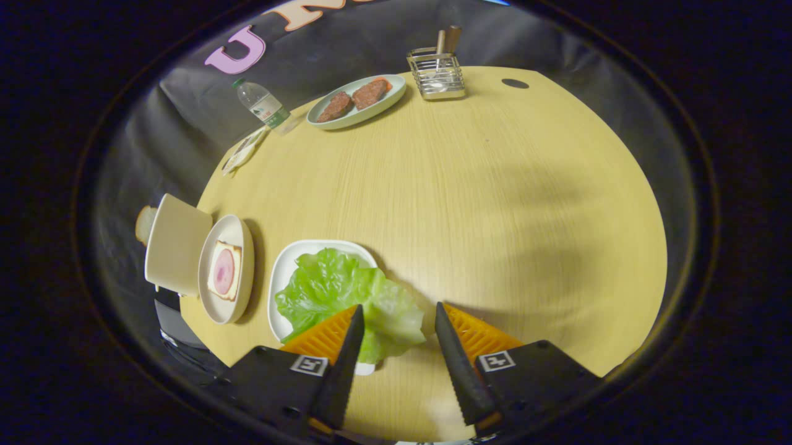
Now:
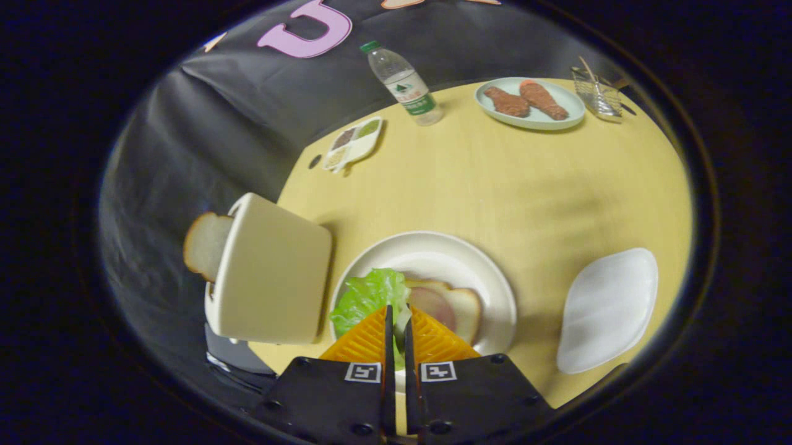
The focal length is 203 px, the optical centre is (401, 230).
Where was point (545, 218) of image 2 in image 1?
[295, 203]
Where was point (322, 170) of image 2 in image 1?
[225, 171]
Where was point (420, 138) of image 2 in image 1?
[273, 146]
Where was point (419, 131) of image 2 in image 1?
[276, 140]
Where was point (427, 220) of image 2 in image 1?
[247, 209]
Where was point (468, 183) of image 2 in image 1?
[272, 181]
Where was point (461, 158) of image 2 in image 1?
[279, 162]
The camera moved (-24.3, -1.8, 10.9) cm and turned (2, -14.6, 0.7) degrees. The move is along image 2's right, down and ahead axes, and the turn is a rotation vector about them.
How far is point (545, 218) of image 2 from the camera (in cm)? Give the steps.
Same point in image 1: (295, 203)
Lens distortion: too large to triangulate
Depth by eye ≈ 18.7 cm
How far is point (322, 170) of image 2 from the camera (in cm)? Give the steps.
Same point in image 1: (225, 171)
Lens distortion: too large to triangulate
Depth by eye ≈ 48.0 cm
